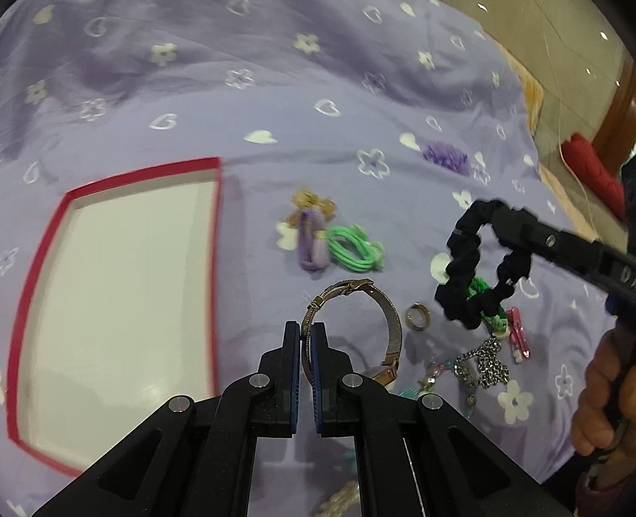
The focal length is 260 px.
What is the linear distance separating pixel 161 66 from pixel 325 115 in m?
0.279

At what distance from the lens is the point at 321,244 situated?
0.201m

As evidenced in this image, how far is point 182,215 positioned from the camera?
22.6cm

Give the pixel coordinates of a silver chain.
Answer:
(481,363)

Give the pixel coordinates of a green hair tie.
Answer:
(352, 249)

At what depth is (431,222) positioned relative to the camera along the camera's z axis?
27.7 centimetres

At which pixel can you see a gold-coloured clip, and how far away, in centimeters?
(310, 199), 22.8 centimeters

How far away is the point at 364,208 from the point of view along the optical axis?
0.266 m

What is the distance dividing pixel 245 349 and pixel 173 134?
280 millimetres

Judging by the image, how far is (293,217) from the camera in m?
0.236

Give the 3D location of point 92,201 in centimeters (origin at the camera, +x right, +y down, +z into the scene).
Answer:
(-26.6, -7.1, 21.8)

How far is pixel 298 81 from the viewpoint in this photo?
364 mm

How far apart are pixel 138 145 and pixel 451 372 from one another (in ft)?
1.383

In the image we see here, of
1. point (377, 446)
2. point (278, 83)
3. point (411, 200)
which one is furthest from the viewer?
point (278, 83)

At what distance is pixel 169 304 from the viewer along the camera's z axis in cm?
17.5

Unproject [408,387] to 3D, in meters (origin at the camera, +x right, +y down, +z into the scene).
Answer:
(0.068, 0.095, 0.168)

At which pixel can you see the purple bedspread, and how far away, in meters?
(272, 71), 0.349 meters

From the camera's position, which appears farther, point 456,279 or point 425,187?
point 425,187

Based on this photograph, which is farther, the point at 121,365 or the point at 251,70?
the point at 251,70

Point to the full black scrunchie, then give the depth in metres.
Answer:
(469,273), 0.152 metres

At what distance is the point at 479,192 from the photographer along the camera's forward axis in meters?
0.332

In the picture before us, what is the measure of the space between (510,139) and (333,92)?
511 mm

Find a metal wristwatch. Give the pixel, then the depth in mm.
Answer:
(389, 319), 141 mm
